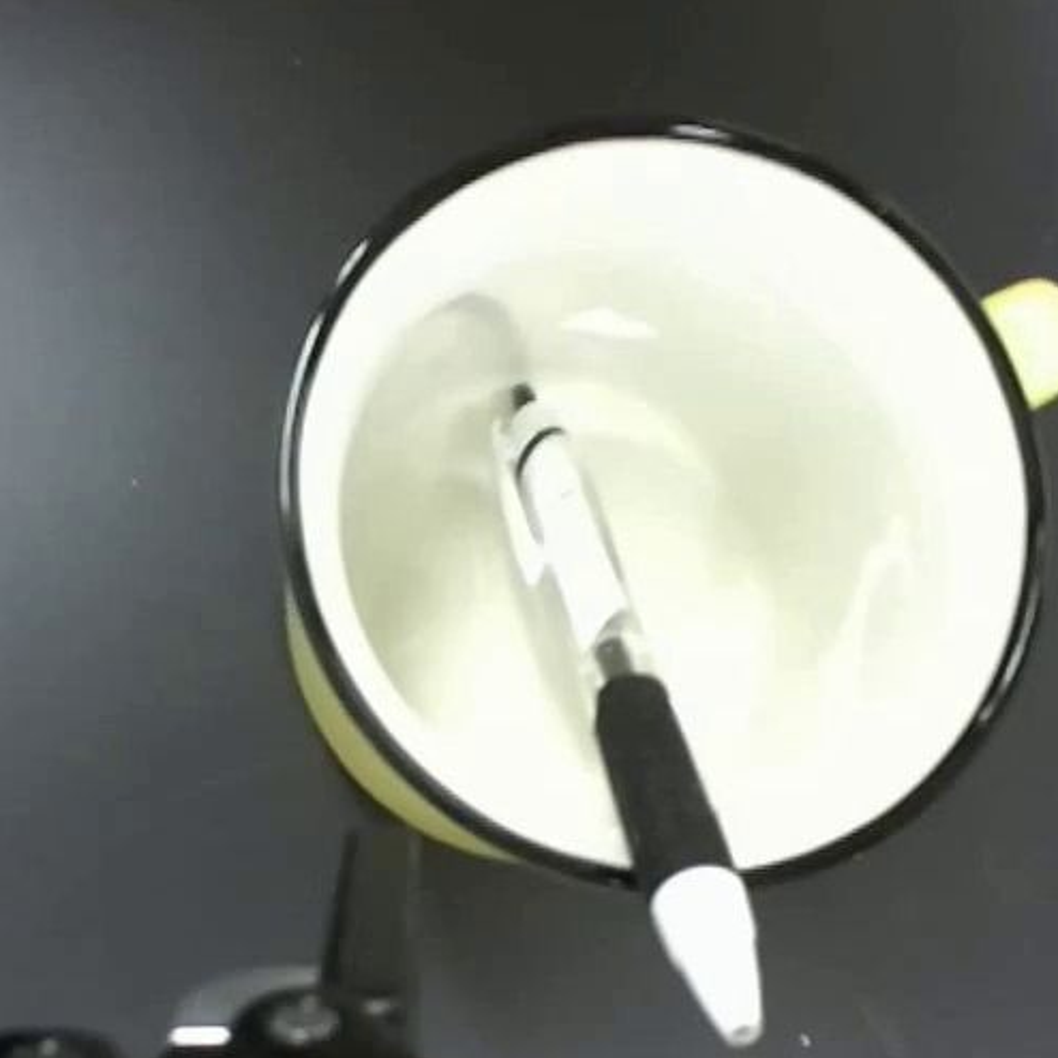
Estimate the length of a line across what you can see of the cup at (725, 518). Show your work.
Actual span ≈ 9.5 cm
Opposite edges: (286, 422), (1037, 586)
Apparent span = √((1037 − 286)² + (586 − 422)²) = 769 px
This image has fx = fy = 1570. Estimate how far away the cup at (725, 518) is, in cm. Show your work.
Depth = focal length × actual span / apparent span = 1570 × 9.5 / 769 = 19.4 cm
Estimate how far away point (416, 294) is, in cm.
18.9
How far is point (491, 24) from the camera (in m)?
0.286
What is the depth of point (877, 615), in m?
0.196
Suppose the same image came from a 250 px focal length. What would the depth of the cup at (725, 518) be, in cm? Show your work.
Depth = focal length × actual span / apparent span = 250 × 9.5 / 769 = 3.1 cm
